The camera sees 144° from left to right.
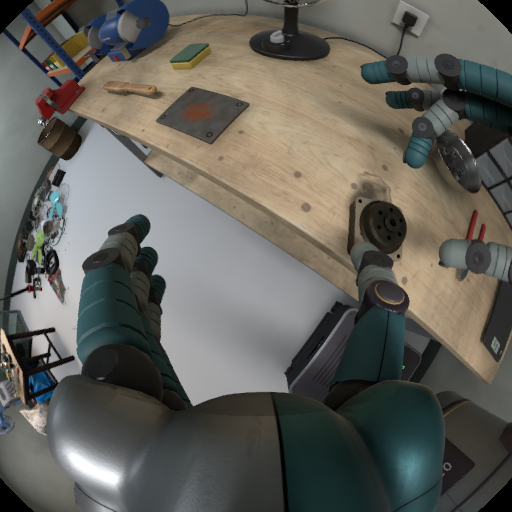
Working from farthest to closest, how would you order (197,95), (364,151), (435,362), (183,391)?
(435,362)
(197,95)
(364,151)
(183,391)

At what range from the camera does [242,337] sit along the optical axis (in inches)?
44.70

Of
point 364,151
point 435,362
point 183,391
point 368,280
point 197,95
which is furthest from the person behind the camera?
point 435,362

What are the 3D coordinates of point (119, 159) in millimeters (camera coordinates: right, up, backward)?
(-1167, 825, -1336)

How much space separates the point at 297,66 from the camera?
30.7cm

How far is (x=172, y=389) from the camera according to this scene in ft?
0.264

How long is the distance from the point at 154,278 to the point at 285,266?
994 millimetres

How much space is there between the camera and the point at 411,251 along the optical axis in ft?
0.840

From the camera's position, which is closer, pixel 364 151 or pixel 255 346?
pixel 364 151

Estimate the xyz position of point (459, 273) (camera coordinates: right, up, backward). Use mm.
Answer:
(361, -31, -233)

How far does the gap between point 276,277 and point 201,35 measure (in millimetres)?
1182

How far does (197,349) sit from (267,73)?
4.380 ft

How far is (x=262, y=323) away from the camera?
3.729ft

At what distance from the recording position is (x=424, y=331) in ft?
1.765

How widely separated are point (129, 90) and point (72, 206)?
1779 mm

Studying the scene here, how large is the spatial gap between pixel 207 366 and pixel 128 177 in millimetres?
1494

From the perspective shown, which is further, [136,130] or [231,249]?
[231,249]

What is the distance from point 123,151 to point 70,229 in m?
0.863

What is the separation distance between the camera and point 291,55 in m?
0.295

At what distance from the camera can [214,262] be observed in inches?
46.85

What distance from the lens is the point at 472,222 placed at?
23.8 cm

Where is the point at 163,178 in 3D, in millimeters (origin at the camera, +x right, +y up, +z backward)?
(-656, 550, -1275)

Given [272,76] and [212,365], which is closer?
[272,76]
